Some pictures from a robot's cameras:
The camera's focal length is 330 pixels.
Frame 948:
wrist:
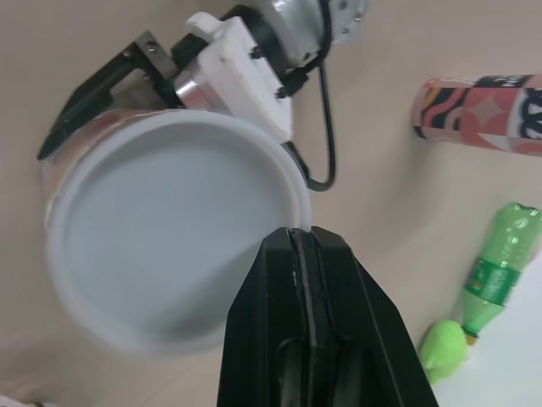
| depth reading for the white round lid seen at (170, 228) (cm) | 9.8 |
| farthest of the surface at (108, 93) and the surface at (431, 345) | surface at (431, 345) |
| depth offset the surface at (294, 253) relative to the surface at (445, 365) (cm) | -43.5 |
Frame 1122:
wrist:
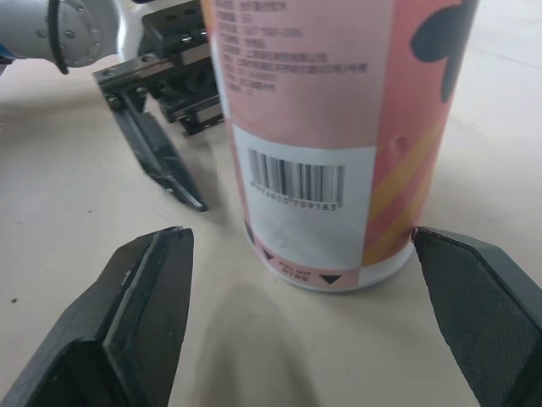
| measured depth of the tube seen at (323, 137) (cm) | 7.1 |
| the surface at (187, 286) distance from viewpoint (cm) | 9.4 |
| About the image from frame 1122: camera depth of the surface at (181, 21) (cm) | 16.2 |
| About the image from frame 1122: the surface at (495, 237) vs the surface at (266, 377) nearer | surface at (266, 377) |
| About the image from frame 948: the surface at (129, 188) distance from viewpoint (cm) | 9.0 |
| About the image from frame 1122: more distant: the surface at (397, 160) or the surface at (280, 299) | surface at (280, 299) |
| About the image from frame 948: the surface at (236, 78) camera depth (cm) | 12.8 |
